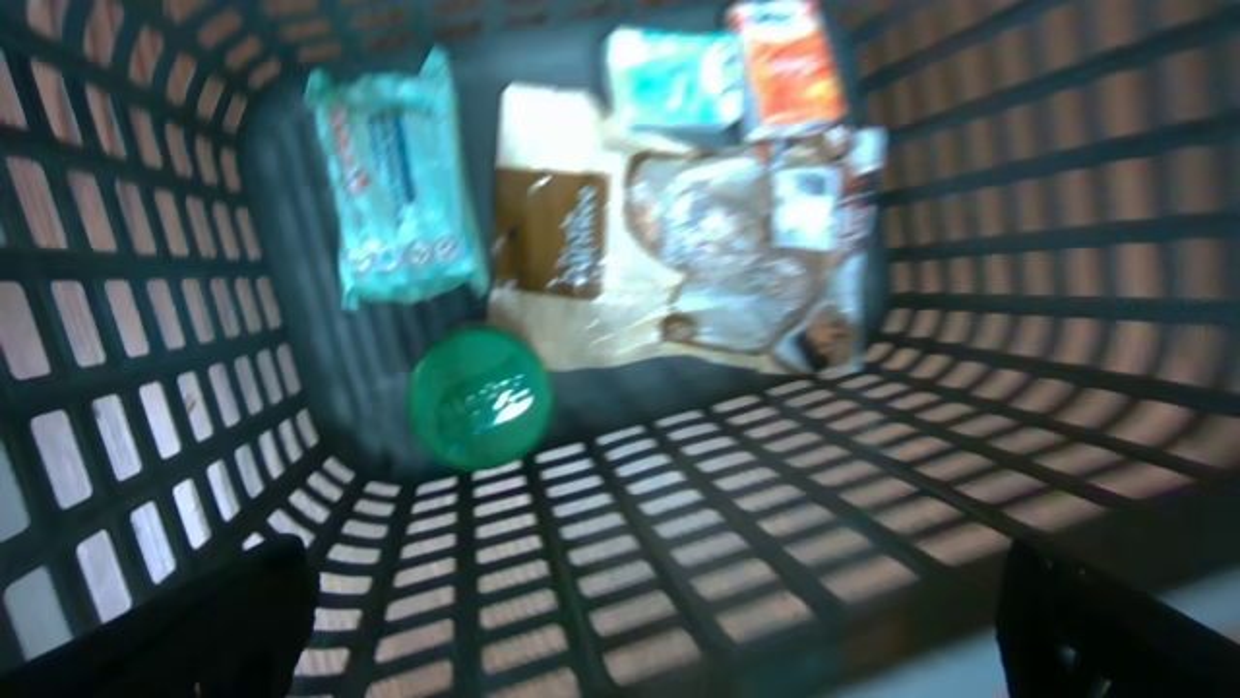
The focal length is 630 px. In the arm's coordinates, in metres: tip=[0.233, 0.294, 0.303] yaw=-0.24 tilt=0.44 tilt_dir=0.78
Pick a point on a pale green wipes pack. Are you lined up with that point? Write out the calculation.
Pale green wipes pack: at (384, 117)
Going straight down, the gripper lands at: (513, 386)
Error right in the image ≈ -0.061 m
Error up in the image ≈ 0.132 m
Image right, in the arm's axes = (cos(yaw), sin(yaw)) = (cos(-0.24), sin(-0.24)) = (0.971, -0.238)
Image up, in the arm's axes = (-sin(yaw), cos(yaw)) = (0.238, 0.971)
Move = error right × image right + error up × image up = -0.061 × (0.971, -0.238) + 0.132 × (0.238, 0.971) = (-0.028, 0.143) m
Goal = tip + move = (0.233, 0.294) + (-0.028, 0.143) = (0.205, 0.437) m
Distance to move = √((-0.028)² + 0.143²) = 0.146 m
Lined up (within 0.02 m)? 0.146 ≥ 0.02, so no
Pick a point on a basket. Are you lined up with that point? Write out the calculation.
Basket: at (746, 534)
Going straight down, the gripper lands at: (513, 386)
Error right in the image ≈ 0.083 m
Error up in the image ≈ -0.048 m
Image right, in the arm's axes = (cos(yaw), sin(yaw)) = (cos(-0.24), sin(-0.24)) = (0.971, -0.238)
Image up, in the arm's axes = (-sin(yaw), cos(yaw)) = (0.238, 0.971)
Move = error right × image right + error up × image up = 0.083 × (0.971, -0.238) + (-0.048) × (0.238, 0.971) = (0.069, -0.066) m
Goal = tip + move = (0.233, 0.294) + (0.069, -0.066) = (0.302, 0.228) m
Distance to move = √(0.069² + (-0.066)²) = 0.095 m
Lined up (within 0.02 m)? 0.095 ≥ 0.02, so no
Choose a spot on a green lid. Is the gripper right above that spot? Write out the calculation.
Green lid: at (479, 384)
Going straight down, the gripper lands at: (513, 386)
Error right in the image ≈ -0.015 m
Error up in the image ≈ 0.002 m
Image right, in the arm's axes = (cos(yaw), sin(yaw)) = (cos(-0.24), sin(-0.24)) = (0.971, -0.238)
Image up, in the arm's axes = (-sin(yaw), cos(yaw)) = (0.238, 0.971)
Move = error right × image right + error up × image up = -0.015 × (0.971, -0.238) + 0.002 × (0.238, 0.971) = (-0.014, 0.006) m
Goal = tip + move = (0.233, 0.294) + (-0.014, 0.006) = (0.219, 0.300) m
Distance to move = √((-0.014)² + 0.006²) = 0.015 m
Lined up (within 0.02 m)? 0.015 < 0.02, so yes
